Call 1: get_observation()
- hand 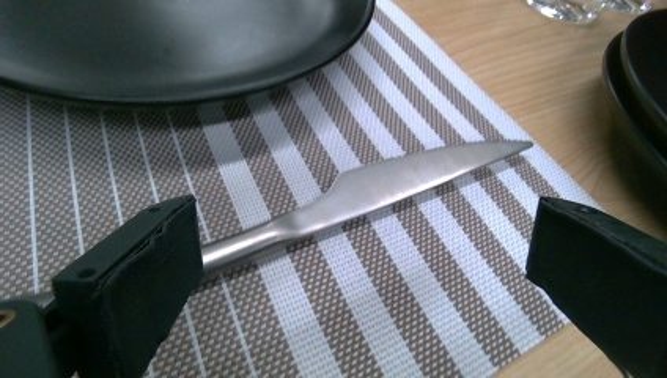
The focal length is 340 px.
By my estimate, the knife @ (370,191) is 13 cm from the camera.
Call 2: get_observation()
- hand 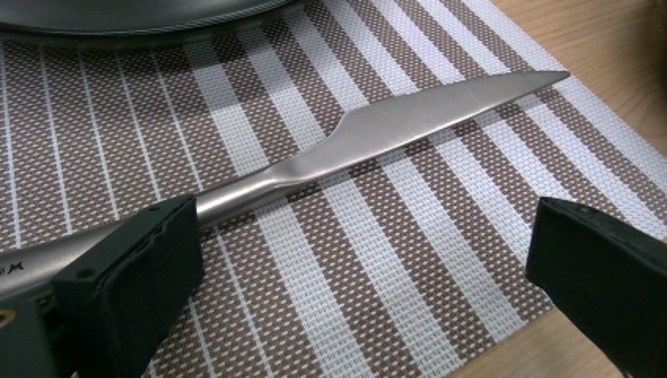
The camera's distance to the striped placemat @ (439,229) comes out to 11 cm.
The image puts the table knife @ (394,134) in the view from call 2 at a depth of 12 cm.
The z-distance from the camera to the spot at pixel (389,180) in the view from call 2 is 12 cm.
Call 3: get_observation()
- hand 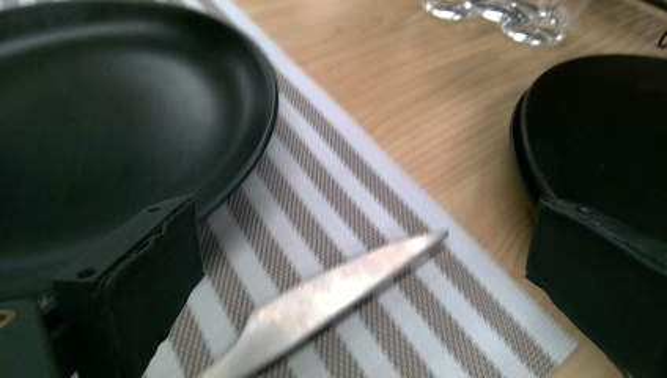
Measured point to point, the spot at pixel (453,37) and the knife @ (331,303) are 26 cm apart.
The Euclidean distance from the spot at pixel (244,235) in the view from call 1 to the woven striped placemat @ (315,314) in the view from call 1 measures 4 cm.
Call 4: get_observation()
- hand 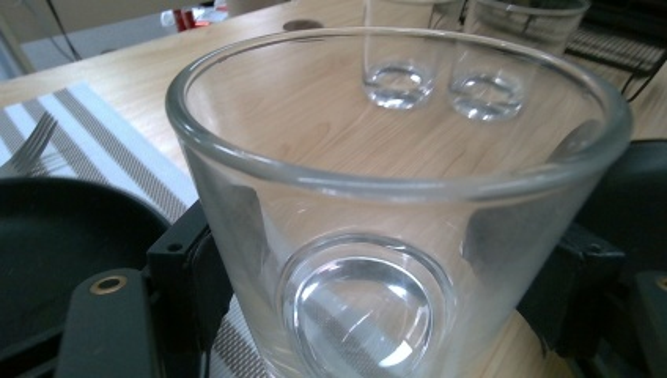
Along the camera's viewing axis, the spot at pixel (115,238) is 16 cm out.
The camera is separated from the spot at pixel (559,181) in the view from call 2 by 12 cm.
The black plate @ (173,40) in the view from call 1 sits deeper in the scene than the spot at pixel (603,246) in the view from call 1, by 10 cm.
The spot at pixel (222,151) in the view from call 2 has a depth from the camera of 12 cm.
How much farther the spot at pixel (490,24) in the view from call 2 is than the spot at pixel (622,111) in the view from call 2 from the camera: 2 cm.
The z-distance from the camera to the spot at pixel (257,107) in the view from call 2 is 13 cm.
